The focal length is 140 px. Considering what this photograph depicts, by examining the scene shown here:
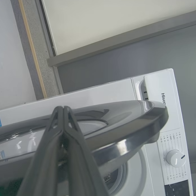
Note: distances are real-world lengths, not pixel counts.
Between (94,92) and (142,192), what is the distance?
1.415ft

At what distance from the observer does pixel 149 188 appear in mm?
575

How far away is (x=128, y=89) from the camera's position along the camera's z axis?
1.689 ft

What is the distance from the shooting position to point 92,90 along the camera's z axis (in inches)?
19.77

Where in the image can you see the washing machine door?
(127, 120)

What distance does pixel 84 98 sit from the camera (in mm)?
503

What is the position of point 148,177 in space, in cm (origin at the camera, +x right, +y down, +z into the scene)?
(18.4, 30.0, 57.0)

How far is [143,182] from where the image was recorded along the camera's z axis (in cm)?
57.4

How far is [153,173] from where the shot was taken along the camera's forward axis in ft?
1.872

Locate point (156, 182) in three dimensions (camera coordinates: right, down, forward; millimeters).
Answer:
(216, 315, 574)

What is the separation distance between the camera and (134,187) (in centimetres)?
57.8

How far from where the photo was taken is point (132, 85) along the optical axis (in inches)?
20.25
